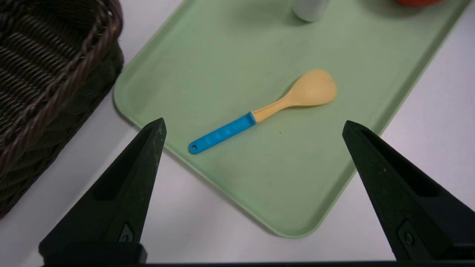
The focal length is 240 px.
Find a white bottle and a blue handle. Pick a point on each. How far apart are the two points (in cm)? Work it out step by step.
White bottle: at (310, 13), depth ≈ 27.3 cm
Blue handle: at (245, 122), depth ≈ 25.6 cm
Offset in the image plane ≈ 14.8 cm
Depth offset = 27.3 - 25.6 = 1.7 cm
Total distance = √(offset in the image plane² + depth offset²) = √(14.8² + 1.7²) = 14.9 cm
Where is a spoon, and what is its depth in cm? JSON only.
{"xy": [312, 92], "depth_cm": 26.3}
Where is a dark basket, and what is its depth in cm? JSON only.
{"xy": [61, 58], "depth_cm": 27.7}
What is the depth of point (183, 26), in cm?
28.8
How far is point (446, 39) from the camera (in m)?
0.273
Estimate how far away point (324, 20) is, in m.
0.284
